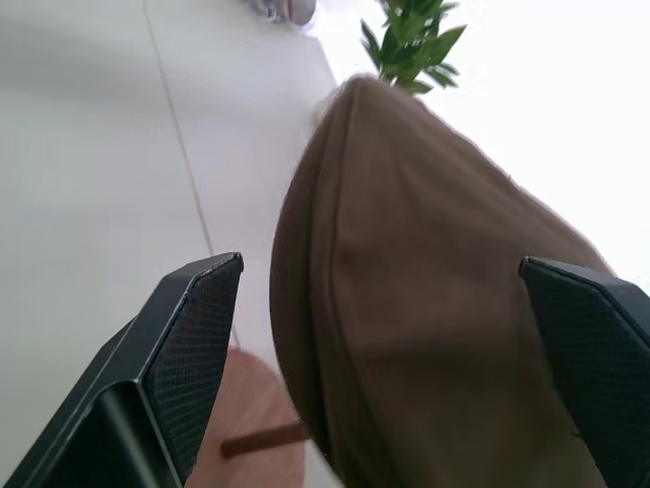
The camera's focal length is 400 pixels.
depth difference (the point at (379, 52) farther than the point at (164, 36)) (centimetres):
13.4
depth difference (the point at (429, 65) farther than the point at (623, 327)) (centimetres):
56.8
depth difference (the point at (225, 453) farther than the point at (405, 149)) (centimetres):
14.7
the point at (334, 456) camera depth (centimetres):
9.8
